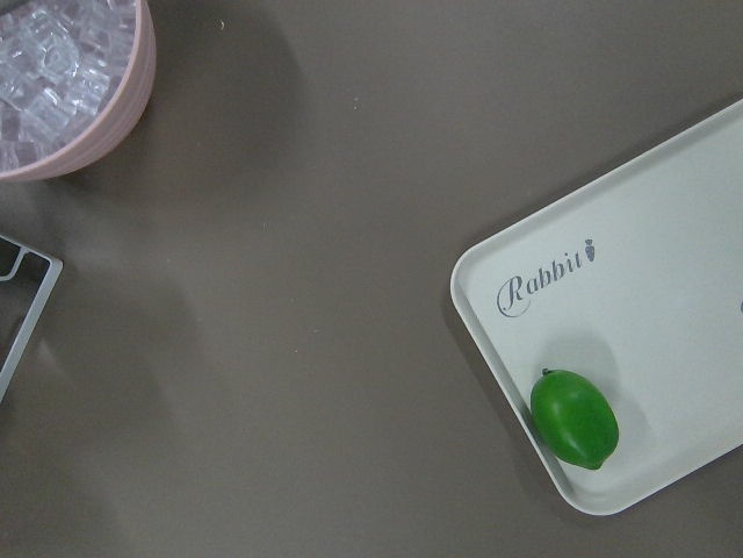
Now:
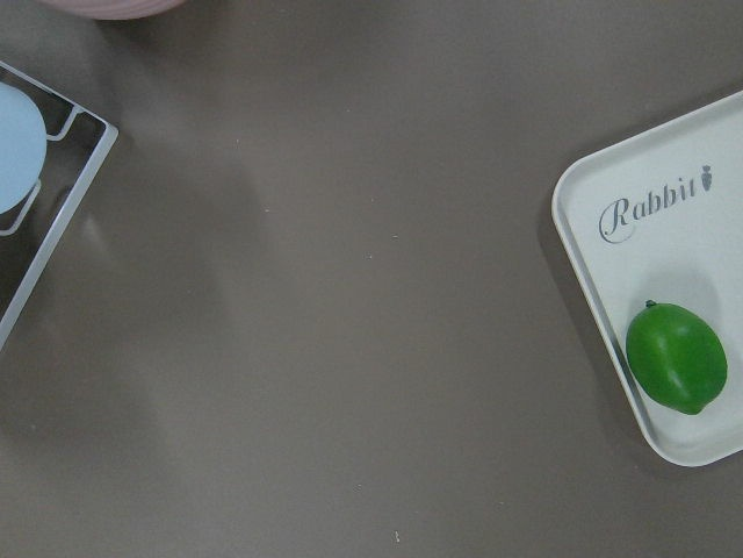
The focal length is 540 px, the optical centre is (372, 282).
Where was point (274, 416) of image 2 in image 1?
[223, 506]
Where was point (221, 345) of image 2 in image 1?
[169, 446]
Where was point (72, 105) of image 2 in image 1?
[19, 247]
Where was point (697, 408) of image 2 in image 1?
[597, 464]
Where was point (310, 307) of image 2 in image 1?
[246, 403]
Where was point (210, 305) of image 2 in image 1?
[156, 410]
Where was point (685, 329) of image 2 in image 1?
[575, 394]
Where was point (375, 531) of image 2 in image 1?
out of view
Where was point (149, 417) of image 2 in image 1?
[110, 519]
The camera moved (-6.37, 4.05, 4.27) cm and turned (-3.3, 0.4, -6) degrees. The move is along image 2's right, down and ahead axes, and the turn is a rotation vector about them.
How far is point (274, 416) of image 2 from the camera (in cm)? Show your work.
In image 1: (223, 506)
Lens distortion: small
Corrected for the turn = (223, 506) rotated by (3.3, -0.4, 6) degrees = (202, 454)
Parallax in x = 202 - 274 = -72 px
Pixels from centre = 202 - 372 = -170 px
Depth = (focal length × move right - pixels from centre × move ahead) / parallax = (540 × (-6.37) - (-170) × 4.27) / (-72) = (-3439.8 - (-725.9)) / (-72) = -2713.9 / (-72) = 37.7 cm
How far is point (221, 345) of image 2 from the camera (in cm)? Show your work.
In image 1: (169, 446)
Lens distortion: small
Corrected for the turn = (169, 446) rotated by (3.3, -0.4, 6) degrees = (153, 391)
Parallax in x = 153 - 221 = -68 px
Pixels from centre = 153 - 372 = -219 px
Depth = (focal length × move right - pixels from centre × move ahead) / parallax = (540 × (-6.37) - (-219) × 4.27) / (-68) = (-3439.8 - (-935.13)) / (-68) = -2504.67 / (-68) = 36.8 cm
